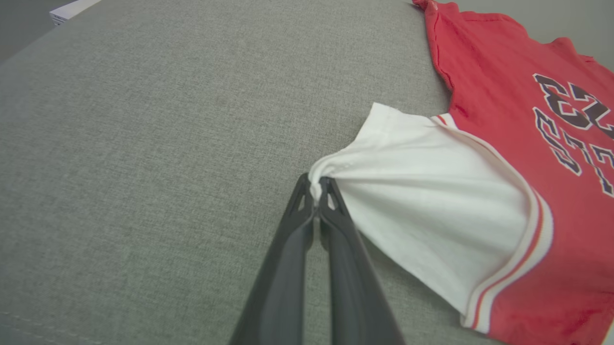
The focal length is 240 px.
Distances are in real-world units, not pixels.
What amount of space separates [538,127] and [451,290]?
6.88 inches

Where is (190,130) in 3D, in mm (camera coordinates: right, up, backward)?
(-77, 28, -153)

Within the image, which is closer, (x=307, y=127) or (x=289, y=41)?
(x=307, y=127)

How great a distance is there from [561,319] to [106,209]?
0.260 m

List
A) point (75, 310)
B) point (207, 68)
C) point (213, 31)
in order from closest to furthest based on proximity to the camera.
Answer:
1. point (75, 310)
2. point (207, 68)
3. point (213, 31)

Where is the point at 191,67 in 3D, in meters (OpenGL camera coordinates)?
(-0.091, 0.083, -0.181)

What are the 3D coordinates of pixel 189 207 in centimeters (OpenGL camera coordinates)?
(-6.6, -2.0, -13.3)

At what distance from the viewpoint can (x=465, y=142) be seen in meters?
0.160

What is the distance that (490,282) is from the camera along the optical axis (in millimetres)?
127

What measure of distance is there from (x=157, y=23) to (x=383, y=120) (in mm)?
225

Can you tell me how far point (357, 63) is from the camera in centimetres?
20.6

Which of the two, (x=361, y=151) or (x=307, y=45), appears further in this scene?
(x=307, y=45)

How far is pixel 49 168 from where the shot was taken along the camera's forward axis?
13.2 cm

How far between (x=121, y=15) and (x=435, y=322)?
1.168 feet

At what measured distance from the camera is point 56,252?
0.382ft

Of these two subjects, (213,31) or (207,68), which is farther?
(213,31)

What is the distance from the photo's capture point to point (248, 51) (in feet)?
0.652

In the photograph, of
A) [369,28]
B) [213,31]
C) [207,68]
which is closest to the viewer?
[207,68]

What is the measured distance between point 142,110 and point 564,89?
1.329ft

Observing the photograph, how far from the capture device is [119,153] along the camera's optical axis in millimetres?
140

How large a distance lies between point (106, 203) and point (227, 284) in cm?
8.2

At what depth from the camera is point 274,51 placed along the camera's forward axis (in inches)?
7.94

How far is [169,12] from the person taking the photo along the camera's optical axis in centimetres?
22.3
